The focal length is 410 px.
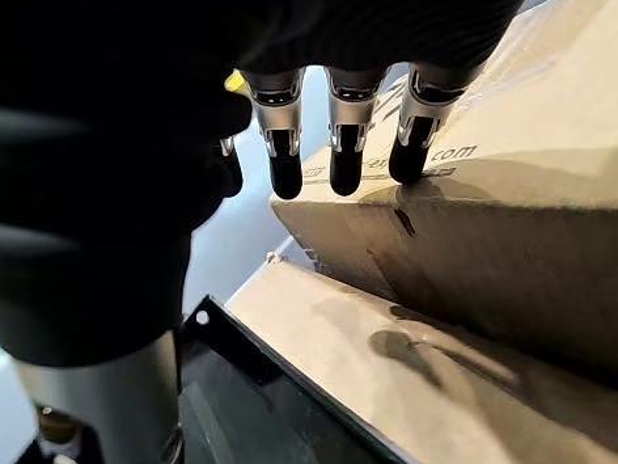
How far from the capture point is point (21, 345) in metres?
0.060

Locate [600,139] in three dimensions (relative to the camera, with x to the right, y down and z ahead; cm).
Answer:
(7.0, -2.2, 9.8)

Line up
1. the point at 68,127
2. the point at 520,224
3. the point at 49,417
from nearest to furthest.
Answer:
the point at 68,127 < the point at 49,417 < the point at 520,224

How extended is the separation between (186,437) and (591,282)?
15.1cm

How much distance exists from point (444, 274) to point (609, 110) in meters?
0.070

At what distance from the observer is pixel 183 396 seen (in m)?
0.187

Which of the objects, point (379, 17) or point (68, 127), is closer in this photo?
point (68, 127)

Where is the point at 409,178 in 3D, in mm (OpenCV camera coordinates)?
(35, -18, 143)

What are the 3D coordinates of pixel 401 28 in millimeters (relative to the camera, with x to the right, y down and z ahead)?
(17, -37, 78)

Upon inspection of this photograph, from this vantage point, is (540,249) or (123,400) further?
(540,249)

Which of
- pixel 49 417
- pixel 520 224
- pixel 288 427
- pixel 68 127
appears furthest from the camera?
pixel 288 427

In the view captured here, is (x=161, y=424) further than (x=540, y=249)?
No

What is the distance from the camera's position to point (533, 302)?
11.8 cm

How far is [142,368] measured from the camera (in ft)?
0.216

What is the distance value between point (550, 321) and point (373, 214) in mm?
73

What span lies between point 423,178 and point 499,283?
0.141ft

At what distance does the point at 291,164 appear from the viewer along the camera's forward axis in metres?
0.151

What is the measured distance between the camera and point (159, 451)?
0.255 ft

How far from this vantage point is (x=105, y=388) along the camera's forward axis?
0.210 ft

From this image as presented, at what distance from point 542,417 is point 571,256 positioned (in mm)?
51

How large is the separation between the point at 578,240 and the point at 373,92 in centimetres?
6.6

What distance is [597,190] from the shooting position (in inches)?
3.34

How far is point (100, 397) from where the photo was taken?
2.55 inches
